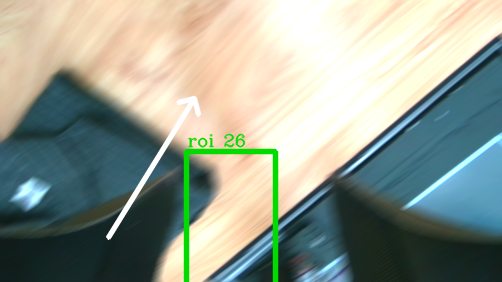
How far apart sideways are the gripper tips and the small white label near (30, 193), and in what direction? Left: 252 mm
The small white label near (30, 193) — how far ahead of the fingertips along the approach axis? About 54 mm
